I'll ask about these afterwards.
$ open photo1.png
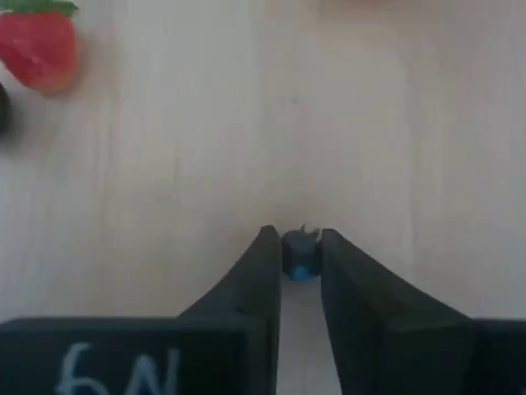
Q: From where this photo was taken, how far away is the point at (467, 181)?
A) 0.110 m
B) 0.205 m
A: A
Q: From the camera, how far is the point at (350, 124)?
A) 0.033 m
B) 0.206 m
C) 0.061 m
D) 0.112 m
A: D
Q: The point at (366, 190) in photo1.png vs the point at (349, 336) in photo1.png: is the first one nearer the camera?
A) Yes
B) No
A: B
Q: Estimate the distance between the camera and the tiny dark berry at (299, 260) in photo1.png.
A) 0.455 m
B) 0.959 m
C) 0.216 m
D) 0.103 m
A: D
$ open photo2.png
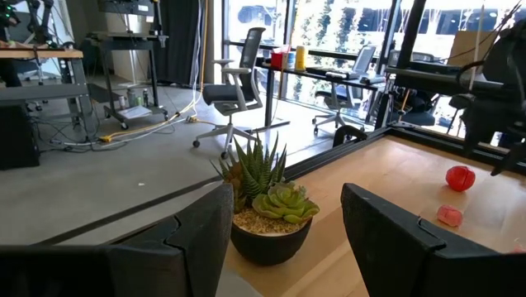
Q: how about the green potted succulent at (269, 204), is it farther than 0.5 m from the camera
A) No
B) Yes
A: A
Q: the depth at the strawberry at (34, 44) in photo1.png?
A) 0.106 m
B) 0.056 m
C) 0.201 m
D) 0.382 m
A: A
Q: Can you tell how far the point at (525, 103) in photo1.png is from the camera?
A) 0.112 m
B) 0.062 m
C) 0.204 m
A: A
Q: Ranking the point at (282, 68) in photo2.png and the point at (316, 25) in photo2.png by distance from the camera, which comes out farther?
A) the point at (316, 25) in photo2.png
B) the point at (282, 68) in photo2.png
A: A
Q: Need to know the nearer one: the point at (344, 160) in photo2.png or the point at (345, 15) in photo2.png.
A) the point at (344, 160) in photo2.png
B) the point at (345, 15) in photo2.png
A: A
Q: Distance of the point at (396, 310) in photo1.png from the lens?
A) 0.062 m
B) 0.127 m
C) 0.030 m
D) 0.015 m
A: A
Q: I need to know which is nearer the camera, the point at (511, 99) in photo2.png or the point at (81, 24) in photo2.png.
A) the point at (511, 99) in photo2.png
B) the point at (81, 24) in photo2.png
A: A
